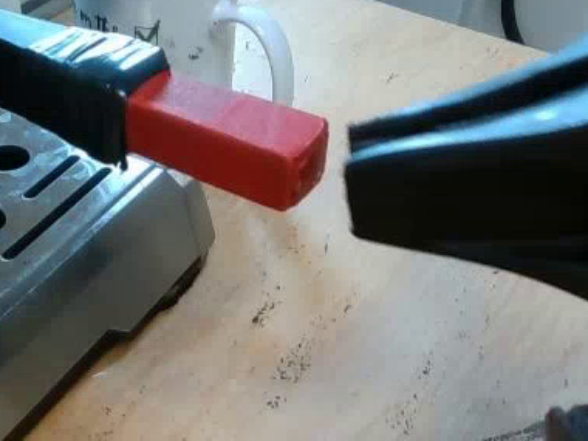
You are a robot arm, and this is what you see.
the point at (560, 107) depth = 20.6 centimeters
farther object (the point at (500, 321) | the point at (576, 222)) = the point at (500, 321)
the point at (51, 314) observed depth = 32.9 centimeters
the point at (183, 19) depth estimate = 44.6 centimeters
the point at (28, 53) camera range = 23.8 centimeters
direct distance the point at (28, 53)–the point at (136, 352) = 17.6 centimeters
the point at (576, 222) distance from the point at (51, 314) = 19.5 centimeters
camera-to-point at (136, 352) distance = 38.5 centimeters
